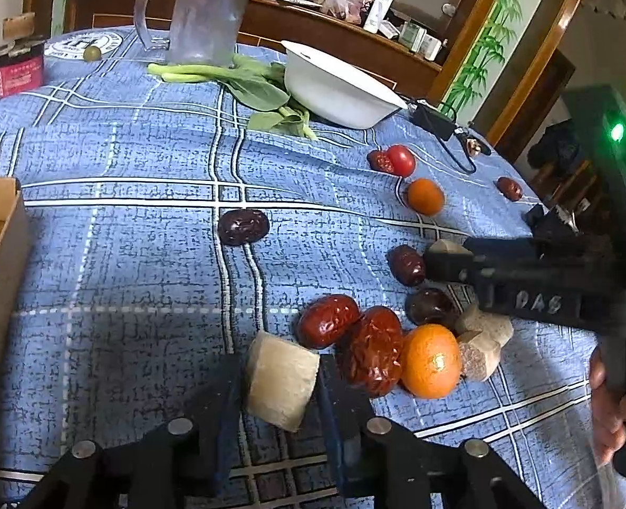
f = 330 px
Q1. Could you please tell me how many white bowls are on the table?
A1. One white bowl

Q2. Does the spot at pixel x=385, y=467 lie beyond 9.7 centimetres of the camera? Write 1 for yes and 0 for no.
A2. 0

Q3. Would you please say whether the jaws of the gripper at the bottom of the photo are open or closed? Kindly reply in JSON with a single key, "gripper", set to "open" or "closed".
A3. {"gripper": "open"}

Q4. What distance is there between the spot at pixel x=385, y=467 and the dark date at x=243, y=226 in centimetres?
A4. 12.9

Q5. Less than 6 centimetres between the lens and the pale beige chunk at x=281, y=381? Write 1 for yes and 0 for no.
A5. 0

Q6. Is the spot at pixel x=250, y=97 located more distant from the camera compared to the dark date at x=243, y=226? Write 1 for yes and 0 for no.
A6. 1

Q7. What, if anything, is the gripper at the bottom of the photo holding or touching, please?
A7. A pale beige chunk

